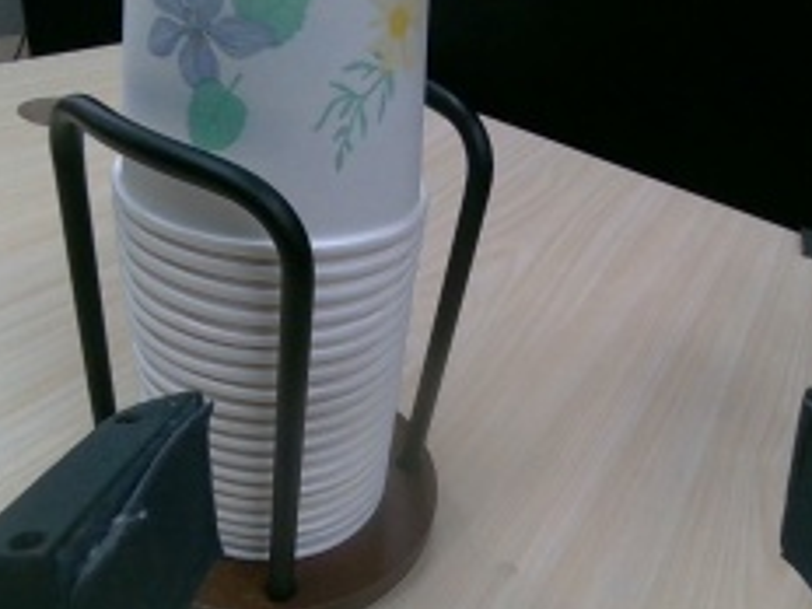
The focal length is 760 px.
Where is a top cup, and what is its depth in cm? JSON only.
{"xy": [274, 50], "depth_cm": 13.4}
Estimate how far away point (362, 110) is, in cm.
14.6
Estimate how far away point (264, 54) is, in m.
0.13
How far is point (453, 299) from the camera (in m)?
0.21
